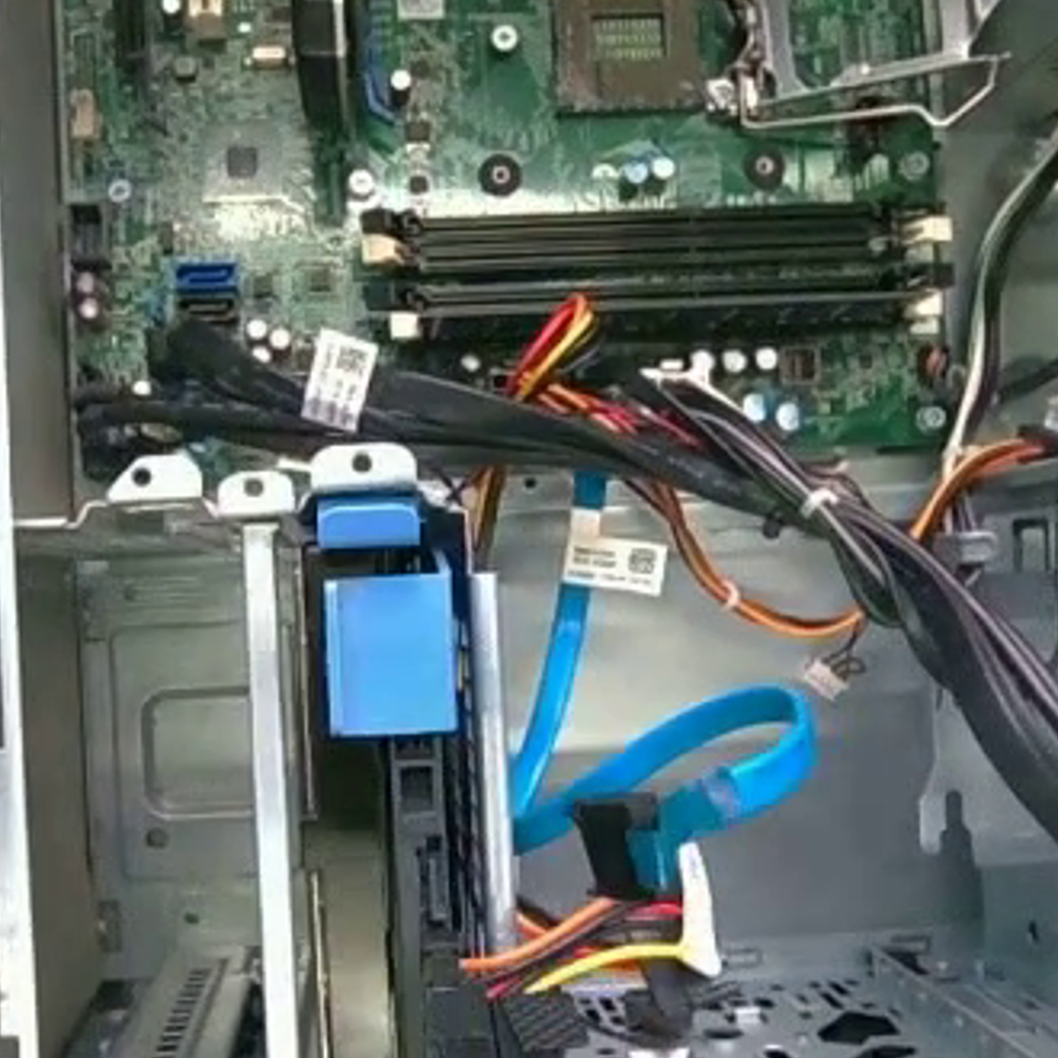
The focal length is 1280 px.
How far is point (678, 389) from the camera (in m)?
0.32
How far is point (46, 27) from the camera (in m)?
0.34
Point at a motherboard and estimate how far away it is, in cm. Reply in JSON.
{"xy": [437, 59], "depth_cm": 35.5}
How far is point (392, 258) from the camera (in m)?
0.33
